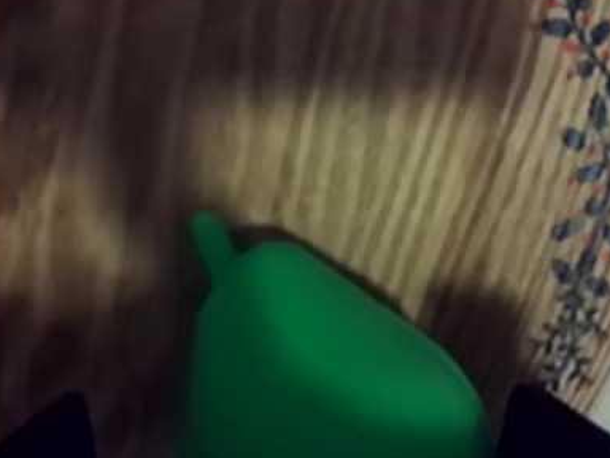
camera-to-point at 237,11 distance (centimeters): 14.7
camera-to-point at 0,42 distance (centimeters): 14.4
the board at 229,96 range from camera (centimeters): 15.2
the board at 229,96 to the point at 167,438 straight line (centimeters): 10.0
